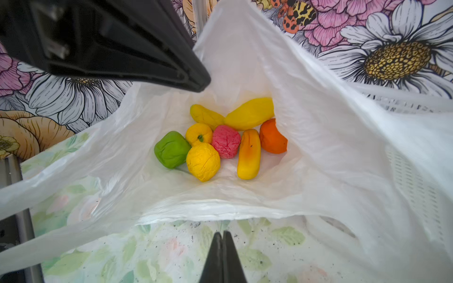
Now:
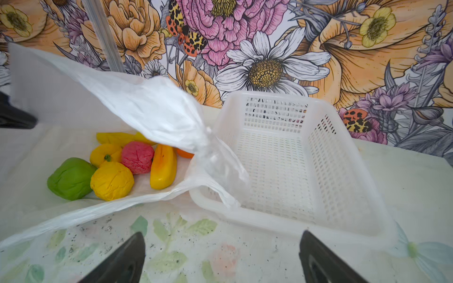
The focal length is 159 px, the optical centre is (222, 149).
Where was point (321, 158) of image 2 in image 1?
out of view
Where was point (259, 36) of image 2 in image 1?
[407, 7]
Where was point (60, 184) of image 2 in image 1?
[163, 154]
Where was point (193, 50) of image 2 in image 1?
[295, 25]
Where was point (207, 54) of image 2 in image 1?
[311, 31]
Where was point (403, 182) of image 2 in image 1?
out of view
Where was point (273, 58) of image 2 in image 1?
[419, 40]
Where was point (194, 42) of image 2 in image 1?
[299, 15]
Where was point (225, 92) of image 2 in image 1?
hidden
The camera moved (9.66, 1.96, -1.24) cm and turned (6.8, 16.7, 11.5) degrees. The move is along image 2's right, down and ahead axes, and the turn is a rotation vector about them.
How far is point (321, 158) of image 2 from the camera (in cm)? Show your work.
Same point in image 1: out of view, so can't triangulate
Depth by eye: about 35.1 cm
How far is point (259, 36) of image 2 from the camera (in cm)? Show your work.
Same point in image 1: (407, 7)
Lens distortion: small, but non-square pixels can throw off triangulation
Depth by eye: about 44.3 cm
